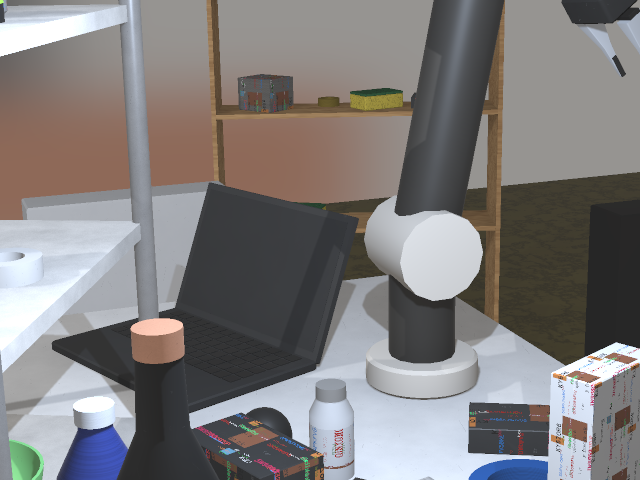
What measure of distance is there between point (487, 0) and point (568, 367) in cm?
47.7

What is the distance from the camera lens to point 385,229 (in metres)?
1.312

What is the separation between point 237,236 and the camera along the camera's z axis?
1554 mm

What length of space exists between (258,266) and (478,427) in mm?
448

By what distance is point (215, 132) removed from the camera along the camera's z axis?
2795 mm

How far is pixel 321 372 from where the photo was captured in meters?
1.401

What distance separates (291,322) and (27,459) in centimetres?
47.3

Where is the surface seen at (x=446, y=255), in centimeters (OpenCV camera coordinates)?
(14.1, 1.7, 128.1)

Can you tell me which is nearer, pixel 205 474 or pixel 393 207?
pixel 205 474

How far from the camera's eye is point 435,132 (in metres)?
1.269

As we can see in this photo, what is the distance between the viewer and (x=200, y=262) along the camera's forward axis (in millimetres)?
1600

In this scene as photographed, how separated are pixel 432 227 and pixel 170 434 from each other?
0.655 meters

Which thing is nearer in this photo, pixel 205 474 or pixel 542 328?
pixel 205 474

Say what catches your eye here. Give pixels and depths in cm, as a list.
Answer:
- laptop [242, 298]: 152.2 cm

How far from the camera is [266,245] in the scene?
4.950 feet

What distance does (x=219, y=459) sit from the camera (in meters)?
1.003

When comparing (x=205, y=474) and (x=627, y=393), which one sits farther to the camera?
(x=627, y=393)

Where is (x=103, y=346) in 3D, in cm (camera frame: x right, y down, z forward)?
(-27.8, 13.7, 147.1)
